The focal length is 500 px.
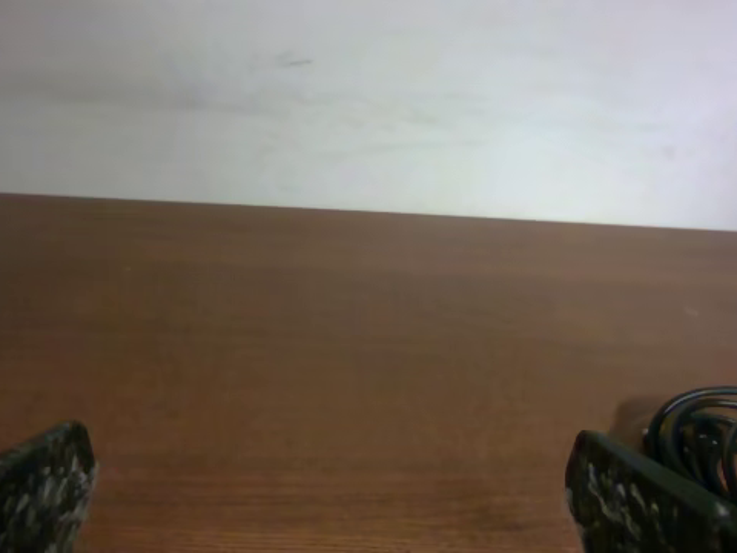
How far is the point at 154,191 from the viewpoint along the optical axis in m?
0.60

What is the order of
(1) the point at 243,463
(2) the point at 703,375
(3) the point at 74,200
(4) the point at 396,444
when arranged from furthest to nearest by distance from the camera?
(3) the point at 74,200 → (2) the point at 703,375 → (4) the point at 396,444 → (1) the point at 243,463

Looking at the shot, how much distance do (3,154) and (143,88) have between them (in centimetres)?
19.6

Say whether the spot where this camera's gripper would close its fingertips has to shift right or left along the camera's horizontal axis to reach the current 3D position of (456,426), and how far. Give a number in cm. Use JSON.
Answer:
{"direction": "right", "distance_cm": 6.4}

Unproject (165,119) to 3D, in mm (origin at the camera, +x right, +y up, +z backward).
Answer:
(-233, 180, -555)

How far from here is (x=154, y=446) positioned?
0.29m

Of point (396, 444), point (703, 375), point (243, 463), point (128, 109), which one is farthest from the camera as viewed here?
point (128, 109)

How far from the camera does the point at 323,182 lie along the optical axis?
60.6 cm

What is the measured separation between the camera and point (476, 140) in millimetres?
592

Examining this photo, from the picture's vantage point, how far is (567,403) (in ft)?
1.18

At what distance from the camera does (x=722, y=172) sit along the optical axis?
0.63 metres

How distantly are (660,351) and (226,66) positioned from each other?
0.50m

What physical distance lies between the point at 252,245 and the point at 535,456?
1.122ft

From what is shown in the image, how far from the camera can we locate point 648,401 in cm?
37.0

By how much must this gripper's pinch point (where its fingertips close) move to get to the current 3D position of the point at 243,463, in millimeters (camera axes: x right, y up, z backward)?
(-68, -76, -195)

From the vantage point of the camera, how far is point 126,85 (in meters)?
0.53

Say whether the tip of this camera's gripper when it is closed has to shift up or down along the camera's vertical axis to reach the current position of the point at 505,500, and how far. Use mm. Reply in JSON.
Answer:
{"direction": "down", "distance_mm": 94}

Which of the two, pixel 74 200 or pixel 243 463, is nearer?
pixel 243 463

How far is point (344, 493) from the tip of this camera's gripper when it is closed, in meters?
0.20

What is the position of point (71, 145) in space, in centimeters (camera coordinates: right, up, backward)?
(-34.9, 15.4, -56.3)

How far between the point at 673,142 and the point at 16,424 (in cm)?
70.5

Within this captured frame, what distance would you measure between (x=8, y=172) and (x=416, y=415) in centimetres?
56.8

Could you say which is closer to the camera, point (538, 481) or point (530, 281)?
point (538, 481)

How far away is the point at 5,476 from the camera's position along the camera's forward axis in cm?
6.7

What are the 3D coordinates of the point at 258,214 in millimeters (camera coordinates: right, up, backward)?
(-133, 75, -592)

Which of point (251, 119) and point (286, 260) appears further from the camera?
point (251, 119)

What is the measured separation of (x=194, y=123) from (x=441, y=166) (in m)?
0.29
